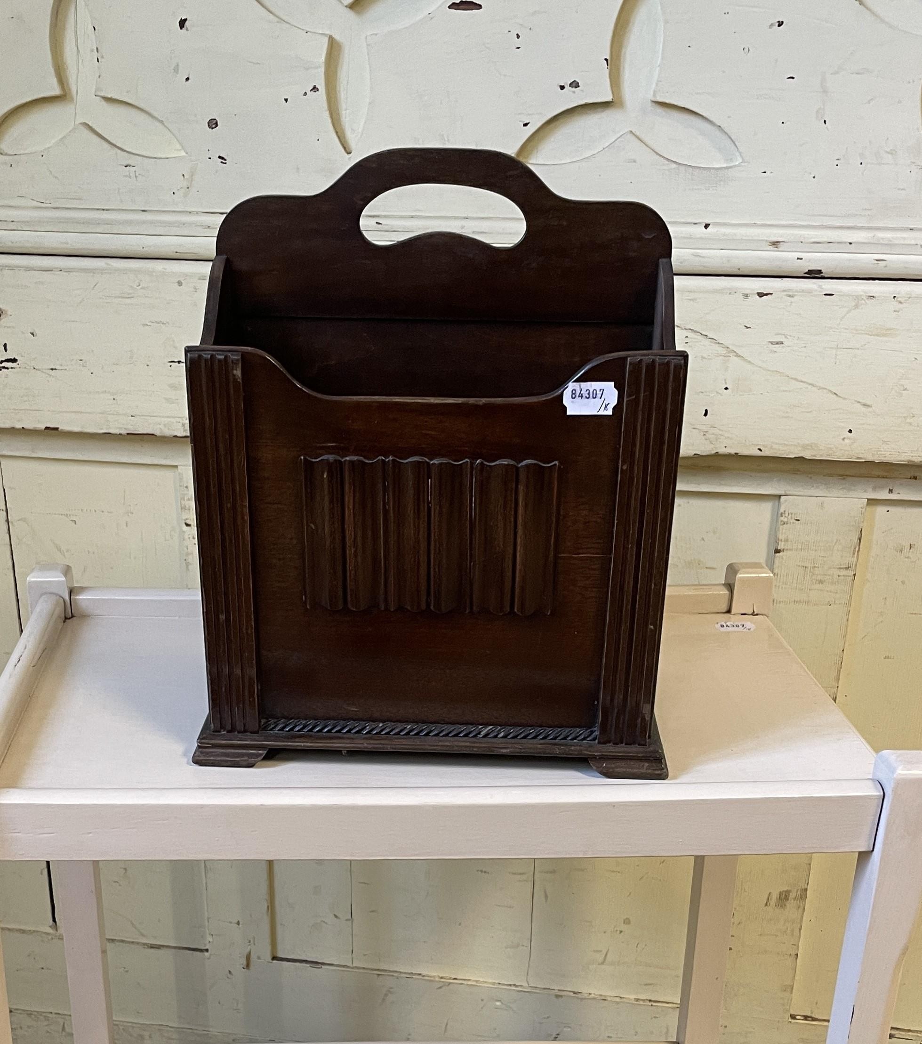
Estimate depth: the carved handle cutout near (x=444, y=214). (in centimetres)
132.8 centimetres.

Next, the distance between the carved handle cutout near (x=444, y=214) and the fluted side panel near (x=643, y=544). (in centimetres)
48.3 centimetres.

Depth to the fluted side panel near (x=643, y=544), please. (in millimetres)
953 millimetres.

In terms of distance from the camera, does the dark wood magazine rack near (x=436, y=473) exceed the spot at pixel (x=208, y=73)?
No.

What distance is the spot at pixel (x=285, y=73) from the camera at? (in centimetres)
129.5 centimetres.

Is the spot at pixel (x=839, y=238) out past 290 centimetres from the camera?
No.

